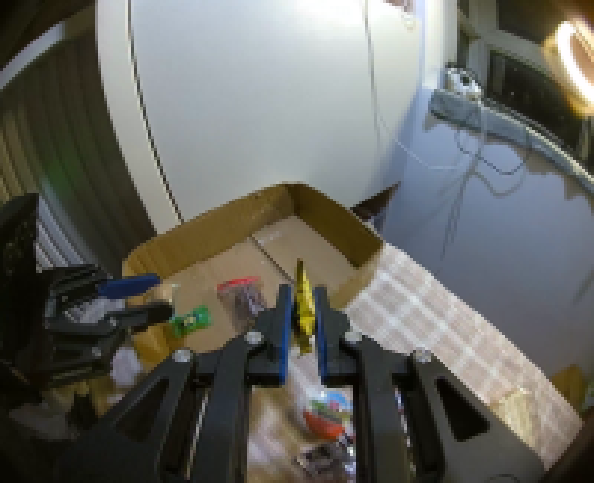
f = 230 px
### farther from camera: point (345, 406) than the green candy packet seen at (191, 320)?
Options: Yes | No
No

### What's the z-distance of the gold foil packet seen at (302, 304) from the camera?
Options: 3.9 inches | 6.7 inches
3.9 inches

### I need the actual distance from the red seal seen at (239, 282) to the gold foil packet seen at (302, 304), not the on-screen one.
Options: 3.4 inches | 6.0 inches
6.0 inches

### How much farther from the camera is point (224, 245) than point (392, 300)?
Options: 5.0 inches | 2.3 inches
2.3 inches

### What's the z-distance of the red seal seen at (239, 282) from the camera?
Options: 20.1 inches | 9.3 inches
9.3 inches

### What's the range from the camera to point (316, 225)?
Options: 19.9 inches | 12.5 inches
12.5 inches

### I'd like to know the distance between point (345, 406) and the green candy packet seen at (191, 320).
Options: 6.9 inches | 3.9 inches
6.9 inches

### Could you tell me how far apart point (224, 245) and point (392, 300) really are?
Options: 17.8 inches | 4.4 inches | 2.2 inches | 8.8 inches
8.8 inches

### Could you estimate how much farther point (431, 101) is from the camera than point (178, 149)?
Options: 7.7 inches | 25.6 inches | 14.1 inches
7.7 inches

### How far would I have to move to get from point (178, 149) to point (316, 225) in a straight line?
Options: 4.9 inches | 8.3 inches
8.3 inches

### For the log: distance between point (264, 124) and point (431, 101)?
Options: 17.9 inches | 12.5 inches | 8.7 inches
17.9 inches

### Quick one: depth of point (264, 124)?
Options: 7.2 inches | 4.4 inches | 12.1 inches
12.1 inches

